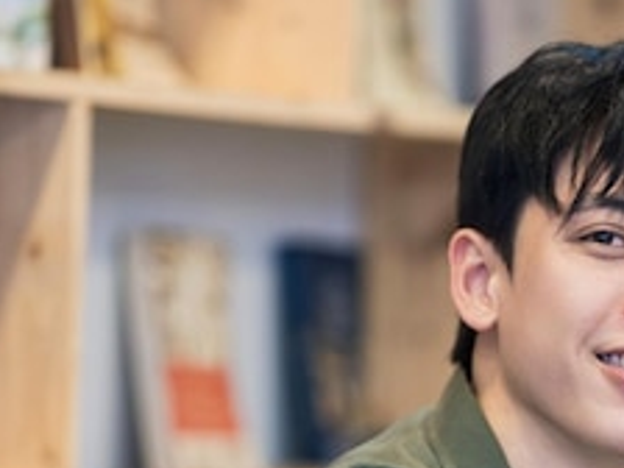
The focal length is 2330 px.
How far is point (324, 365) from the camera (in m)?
2.850
